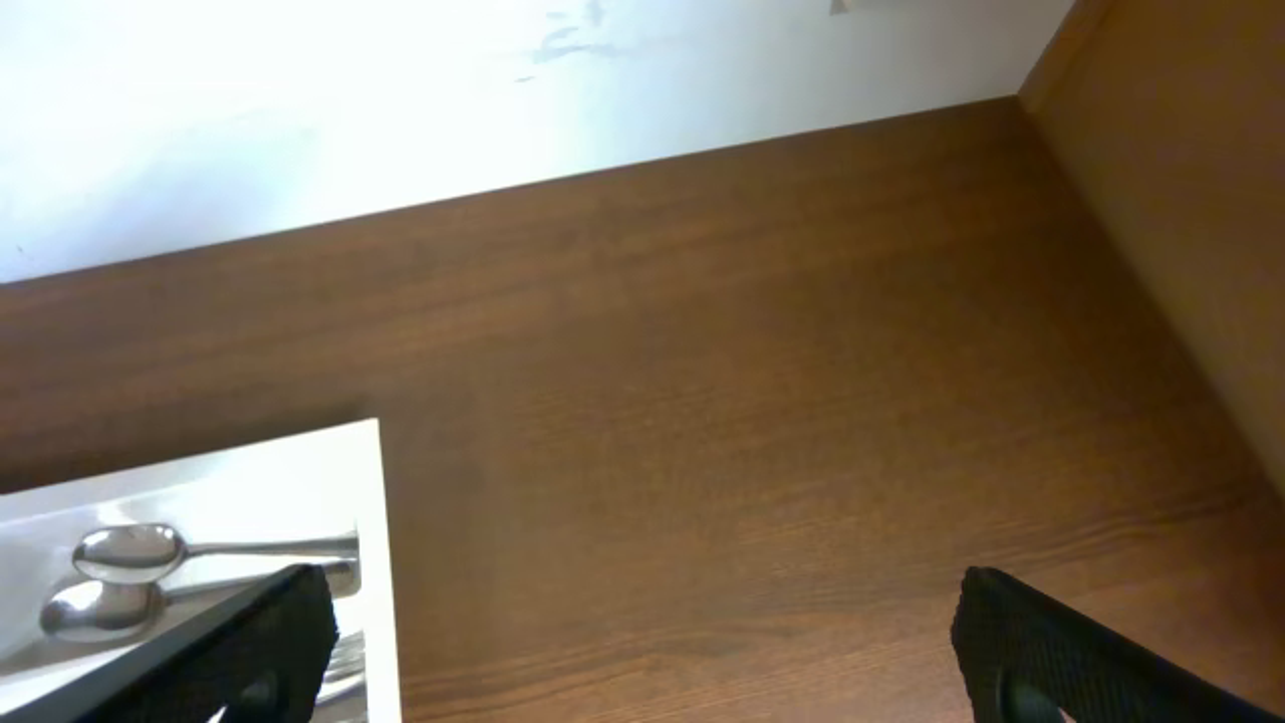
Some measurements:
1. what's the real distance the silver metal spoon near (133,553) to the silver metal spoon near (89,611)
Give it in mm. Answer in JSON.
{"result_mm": 40}
